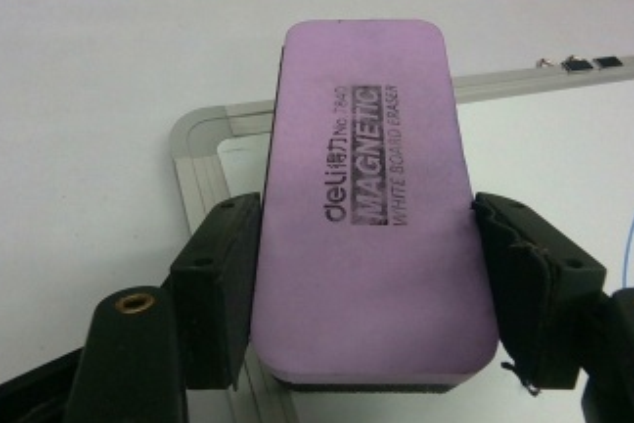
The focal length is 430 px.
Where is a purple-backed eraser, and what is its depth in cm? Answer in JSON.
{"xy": [374, 312], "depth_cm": 8.0}
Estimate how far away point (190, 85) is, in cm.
19.9
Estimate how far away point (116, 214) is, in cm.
15.7
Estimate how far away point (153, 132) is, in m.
0.181
